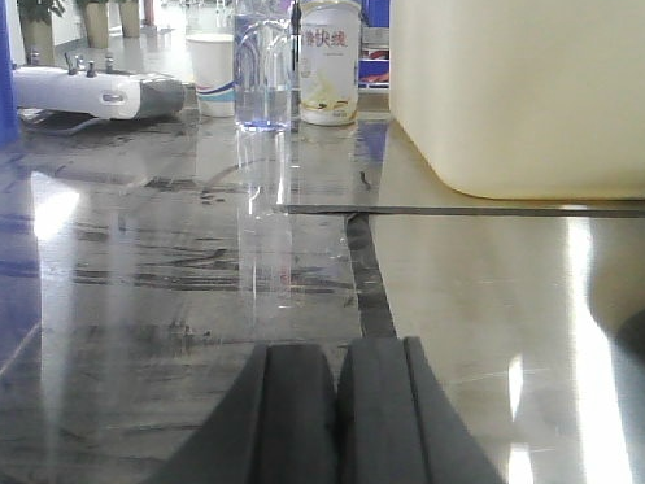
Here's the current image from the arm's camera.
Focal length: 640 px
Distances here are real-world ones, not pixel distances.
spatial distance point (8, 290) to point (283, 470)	11.6 inches
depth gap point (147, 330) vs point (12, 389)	1.7 inches
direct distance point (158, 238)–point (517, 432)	9.8 inches
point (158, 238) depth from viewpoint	15.8 inches
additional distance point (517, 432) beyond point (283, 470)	6.2 inches
